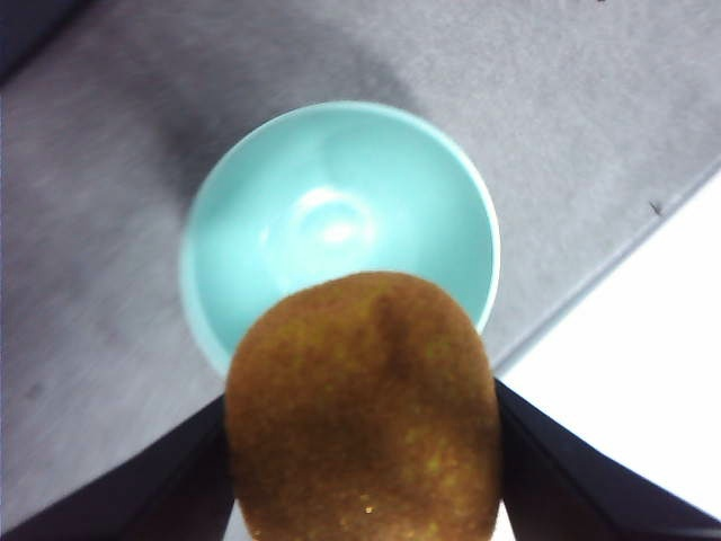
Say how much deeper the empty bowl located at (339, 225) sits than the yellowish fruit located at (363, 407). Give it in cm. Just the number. 16.0
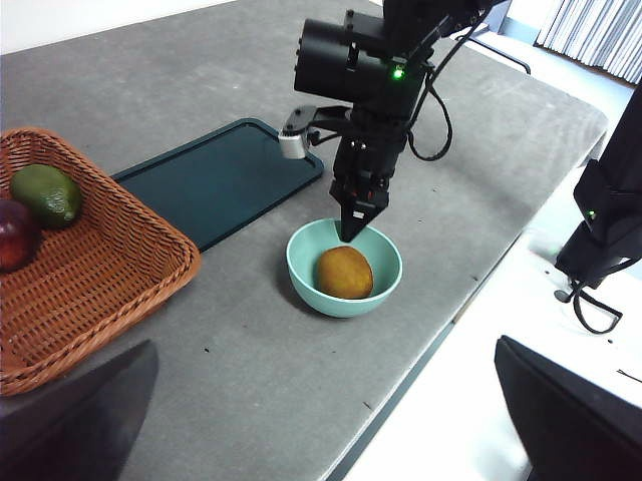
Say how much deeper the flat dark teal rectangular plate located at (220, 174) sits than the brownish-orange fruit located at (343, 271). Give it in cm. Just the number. 13.6
